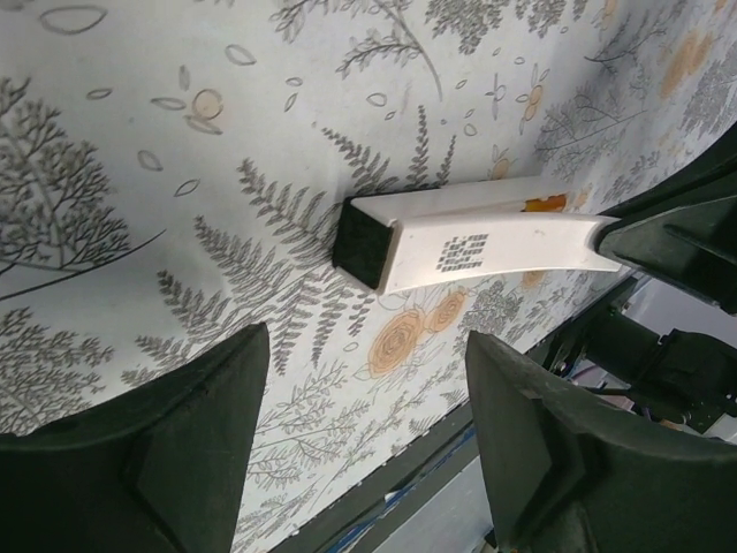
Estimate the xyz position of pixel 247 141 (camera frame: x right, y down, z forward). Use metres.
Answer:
(-0.032, -0.036, 0.133)

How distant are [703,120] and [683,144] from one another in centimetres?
3.4

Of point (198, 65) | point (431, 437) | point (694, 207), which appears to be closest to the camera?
point (198, 65)

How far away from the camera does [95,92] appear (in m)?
0.103

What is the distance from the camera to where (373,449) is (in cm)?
30.1

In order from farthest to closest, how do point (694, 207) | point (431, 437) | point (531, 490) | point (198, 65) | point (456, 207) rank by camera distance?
point (431, 437), point (694, 207), point (456, 207), point (198, 65), point (531, 490)

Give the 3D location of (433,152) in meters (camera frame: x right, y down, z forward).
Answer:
(0.026, -0.048, 0.194)

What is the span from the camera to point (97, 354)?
13.3 cm

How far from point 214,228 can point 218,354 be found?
39mm

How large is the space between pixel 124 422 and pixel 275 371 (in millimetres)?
113

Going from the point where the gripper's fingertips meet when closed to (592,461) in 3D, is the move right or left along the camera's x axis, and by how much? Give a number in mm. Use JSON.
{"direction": "right", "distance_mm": 31}

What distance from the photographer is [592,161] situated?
31.8cm

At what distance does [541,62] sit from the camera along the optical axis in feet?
0.711

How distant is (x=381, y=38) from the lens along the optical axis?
0.485 ft

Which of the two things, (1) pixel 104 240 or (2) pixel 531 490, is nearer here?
(2) pixel 531 490

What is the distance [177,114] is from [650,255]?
0.223 metres

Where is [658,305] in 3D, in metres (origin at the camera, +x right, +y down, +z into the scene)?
(0.452, 0.046, 0.758)

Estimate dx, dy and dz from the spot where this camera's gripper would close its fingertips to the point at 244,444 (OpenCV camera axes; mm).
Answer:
(-32, 22, -25)

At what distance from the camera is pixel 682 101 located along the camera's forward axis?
39.4cm

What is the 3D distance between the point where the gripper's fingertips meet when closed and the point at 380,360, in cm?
10.2

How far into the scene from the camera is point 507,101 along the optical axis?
0.213 meters

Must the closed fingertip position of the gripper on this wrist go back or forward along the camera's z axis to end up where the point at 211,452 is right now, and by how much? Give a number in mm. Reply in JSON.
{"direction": "back", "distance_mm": 50}

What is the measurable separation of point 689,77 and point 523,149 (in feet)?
0.767

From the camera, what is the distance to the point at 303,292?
18.1 centimetres

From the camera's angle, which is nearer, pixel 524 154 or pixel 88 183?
pixel 88 183

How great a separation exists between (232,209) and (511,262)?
12.4 centimetres

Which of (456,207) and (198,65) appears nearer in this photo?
(198,65)
